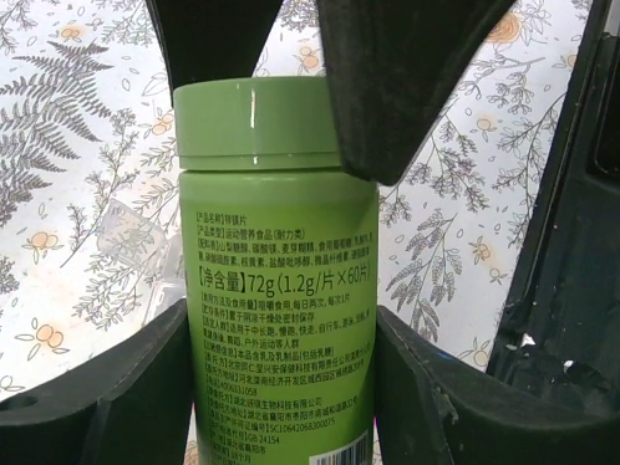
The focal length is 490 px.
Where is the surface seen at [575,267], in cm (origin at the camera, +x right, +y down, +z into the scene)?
(15.6, 2.1, 29.2)

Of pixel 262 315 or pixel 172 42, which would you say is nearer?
pixel 262 315

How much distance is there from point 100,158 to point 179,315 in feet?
0.758

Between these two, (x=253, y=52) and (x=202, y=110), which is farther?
(x=253, y=52)

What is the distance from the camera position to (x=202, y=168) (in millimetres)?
103

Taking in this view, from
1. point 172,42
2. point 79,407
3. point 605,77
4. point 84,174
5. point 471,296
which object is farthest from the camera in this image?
point 605,77

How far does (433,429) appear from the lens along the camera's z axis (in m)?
0.080

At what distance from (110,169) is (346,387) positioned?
0.258 meters

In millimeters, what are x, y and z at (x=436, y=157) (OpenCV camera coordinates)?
(82, -48, 322)

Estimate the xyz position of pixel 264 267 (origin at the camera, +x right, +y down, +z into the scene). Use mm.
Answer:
(-9, 7, 101)

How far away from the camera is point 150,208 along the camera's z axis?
303 mm

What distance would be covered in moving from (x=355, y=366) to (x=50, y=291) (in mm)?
230

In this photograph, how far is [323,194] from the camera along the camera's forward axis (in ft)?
0.330

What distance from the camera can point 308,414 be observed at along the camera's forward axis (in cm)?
10.8

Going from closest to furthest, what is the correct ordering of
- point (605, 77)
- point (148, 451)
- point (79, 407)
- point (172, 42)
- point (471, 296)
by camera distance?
point (79, 407) < point (148, 451) < point (172, 42) < point (471, 296) < point (605, 77)

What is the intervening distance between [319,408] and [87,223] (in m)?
0.239

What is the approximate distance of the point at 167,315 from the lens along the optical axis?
126 millimetres

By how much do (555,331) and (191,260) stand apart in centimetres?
23.7

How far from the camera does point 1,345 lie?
261 millimetres

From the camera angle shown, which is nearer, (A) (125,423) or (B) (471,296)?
(A) (125,423)

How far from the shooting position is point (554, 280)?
11.35 inches

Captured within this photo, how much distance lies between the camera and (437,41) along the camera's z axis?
7.7cm
